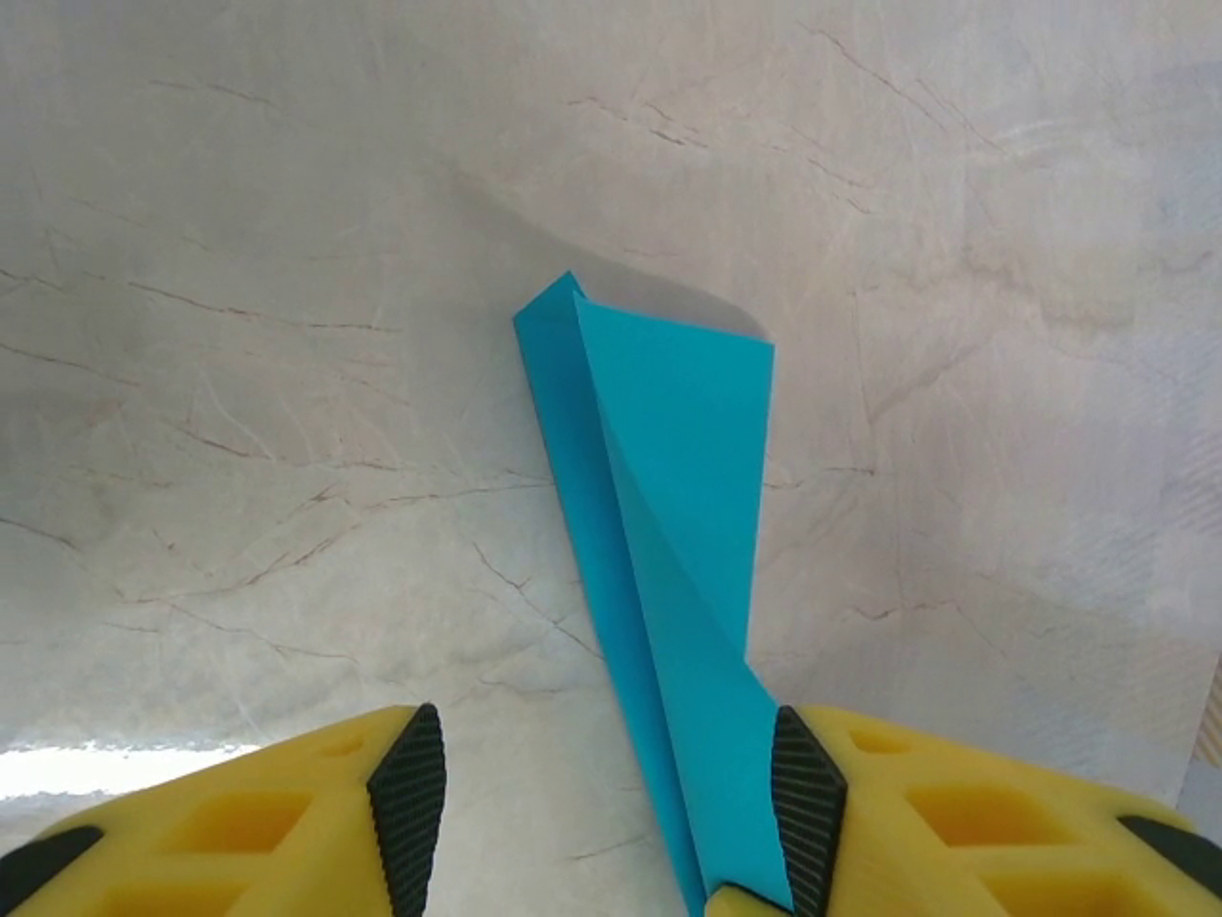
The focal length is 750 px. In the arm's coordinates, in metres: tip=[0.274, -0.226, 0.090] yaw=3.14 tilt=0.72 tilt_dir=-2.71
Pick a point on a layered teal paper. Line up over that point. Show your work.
Layered teal paper: at (652, 405)
Spot straight below the gripper: (377, 590)
Gap right in the picture ≈ 0.067 m
Gap up in the picture ≈ 0.032 m
Picture right, in the arm's axes = (cos(yaw), sin(yaw)) = (cos(3.14), sin(3.14)) = (-1.000, 0.002)
Picture up, in the arm's axes = (-sin(yaw), cos(yaw)) = (-0.002, -1.000)
Move = gap right · picture right + gap up · picture up = 0.067 · (-1.000, 0.002) + 0.032 · (-0.002, -1.000) = (-0.067, -0.032) m
Goal = tip + move = (0.274, -0.226) + (-0.067, -0.032) = (0.207, -0.258) m
Distance to move = √((-0.067)² + (-0.032)²) = 0.074 m
Lined up before the move (within 0.02 m)? 0.074 ≥ 0.02, so no
